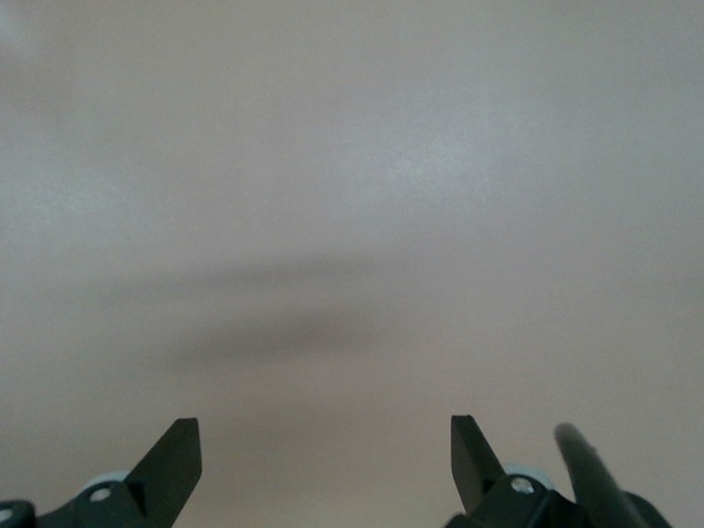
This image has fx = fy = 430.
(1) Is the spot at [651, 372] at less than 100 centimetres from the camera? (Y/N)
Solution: Y
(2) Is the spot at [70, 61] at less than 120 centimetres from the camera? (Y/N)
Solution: Y
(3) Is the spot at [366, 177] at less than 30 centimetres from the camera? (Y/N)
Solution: N
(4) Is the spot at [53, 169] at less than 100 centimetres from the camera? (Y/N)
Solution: Y
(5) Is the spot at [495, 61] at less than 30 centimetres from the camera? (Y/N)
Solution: N
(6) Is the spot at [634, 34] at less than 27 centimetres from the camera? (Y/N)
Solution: N
